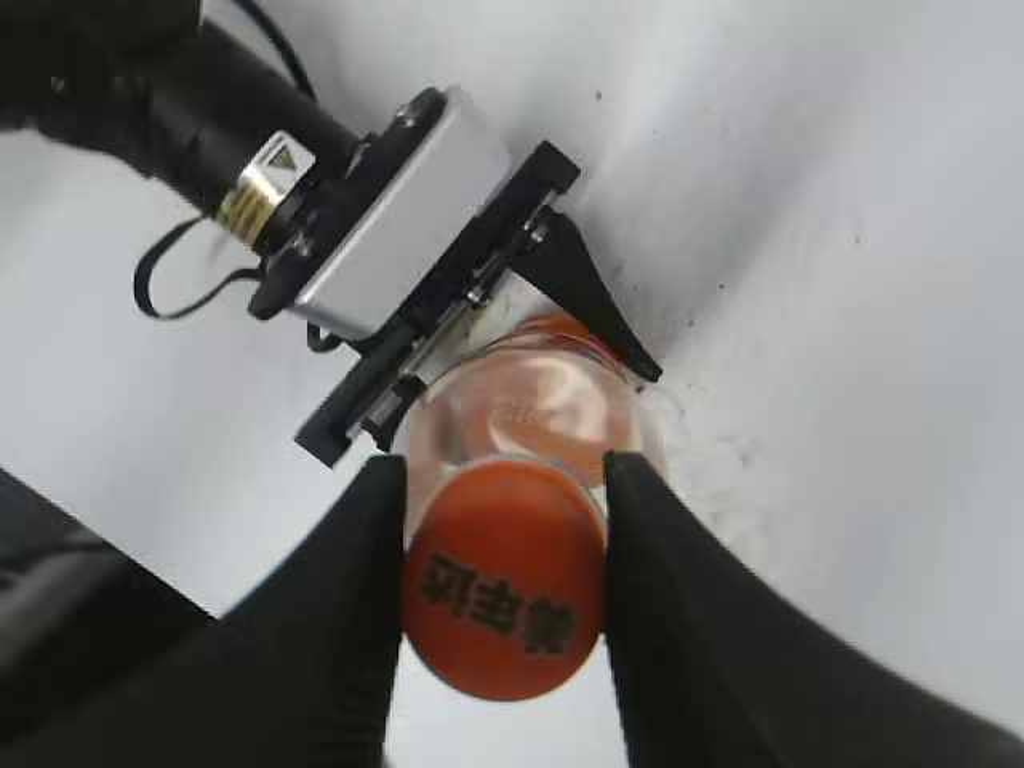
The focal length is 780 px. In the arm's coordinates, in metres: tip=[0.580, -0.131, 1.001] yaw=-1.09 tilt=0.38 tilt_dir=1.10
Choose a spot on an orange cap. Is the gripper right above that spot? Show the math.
Orange cap: at (503, 576)
Where the gripper would land: (508, 518)
Error right in the image ≈ 0.003 m
Error up in the image ≈ -0.001 m
Image right, in the arm's axes = (cos(yaw), sin(yaw)) = (cos(-1.09), sin(-1.09)) = (0.462, -0.887)
Image up, in the arm's axes = (-sin(yaw), cos(yaw)) = (0.887, 0.462)
Move = error right * image right + error up * image up = 0.003 * (0.462, -0.887) + (-0.001) * (0.887, 0.462) = (0.000, -0.003) m
New position = tip + move = (0.580, -0.131) + (0.000, -0.003) = (0.580, -0.134) m
Length of the move = sqrt(0.000^2 + (-0.003)^2) = 0.003 m
Lined up (within 0.02 m)? 0.003 < 0.02, so yes
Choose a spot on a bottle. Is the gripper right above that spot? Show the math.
Bottle: at (492, 640)
Where the gripper would land: (508, 518)
Error right in the image ≈ 0.003 m
Error up in the image ≈ -0.008 m
Image right, in the arm's axes = (cos(yaw), sin(yaw)) = (cos(-1.09), sin(-1.09)) = (0.462, -0.887)
Image up, in the arm's axes = (-sin(yaw), cos(yaw)) = (0.887, 0.462)
Move = error right * image right + error up * image up = 0.003 * (0.462, -0.887) + (-0.008) * (0.887, 0.462) = (-0.006, -0.006) m
New position = tip + move = (0.580, -0.131) + (-0.006, -0.006) = (0.574, -0.137) m
Length of the move = sqrt((-0.006)^2 + (-0.006)^2) = 0.008 m
Lined up (within 0.02 m)? 0.008 < 0.02, so yes
